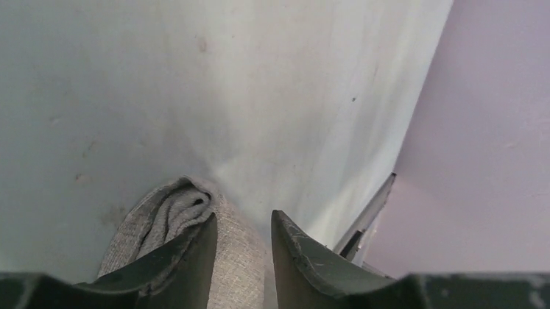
Does the bunched napkin located at x=235, y=251 lie closer than 0.01 m to the tips of the claw? (Y/N) Answer: N
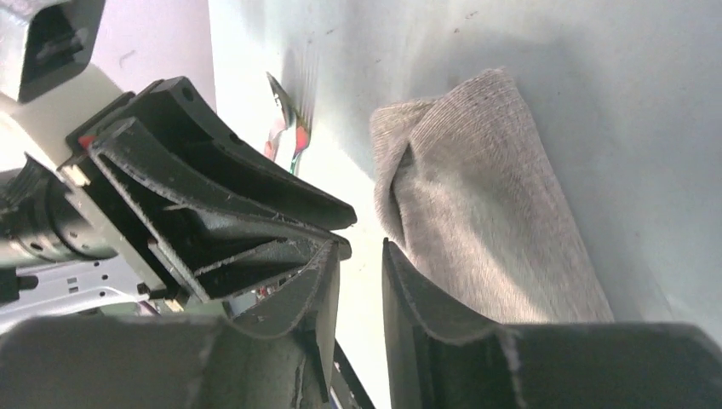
Does the napkin located at x=482, y=204 lie closer than 0.1 m to the tips of the claw? (Y/N) Answer: Y
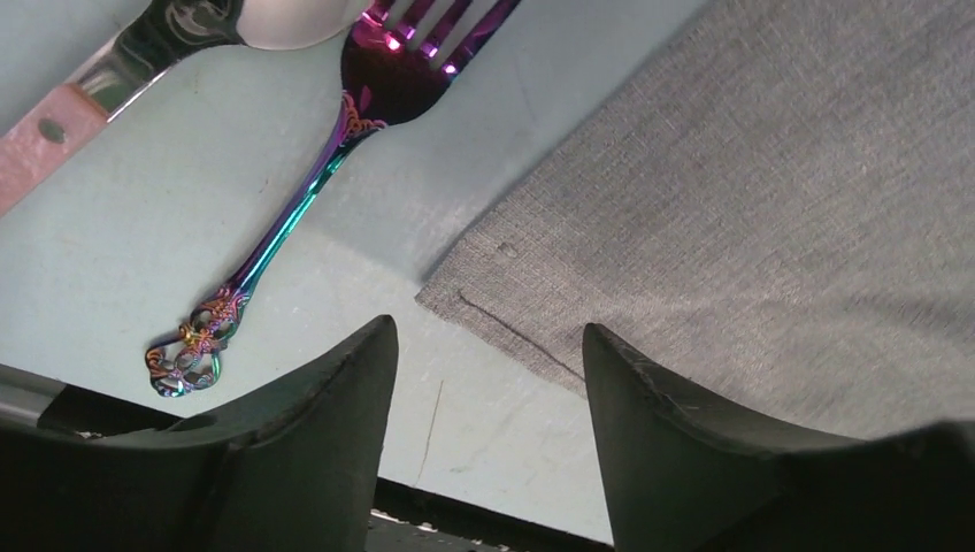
Does the fork located at x=281, y=219 lie closer than 0.16 m to the tips of the claw? (Y/N) Answer: Y
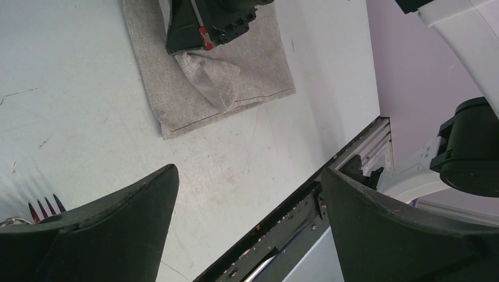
Does the napkin located at x=259, y=81 lie closer than 0.7 m to the tips of the claw? (Y/N) Answer: Y
